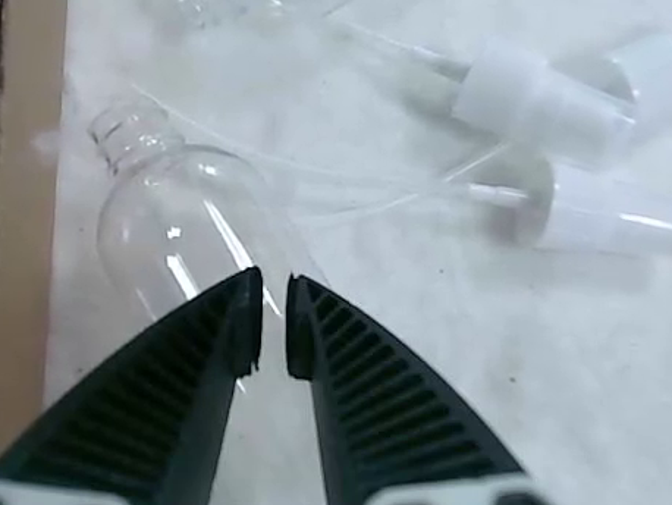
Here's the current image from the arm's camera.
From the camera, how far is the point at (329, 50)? 20.3 centimeters
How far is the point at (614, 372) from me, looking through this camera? 19.4 centimeters
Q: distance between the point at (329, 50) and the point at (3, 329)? 12.5 centimeters
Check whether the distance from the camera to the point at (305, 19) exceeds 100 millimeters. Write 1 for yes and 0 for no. 1
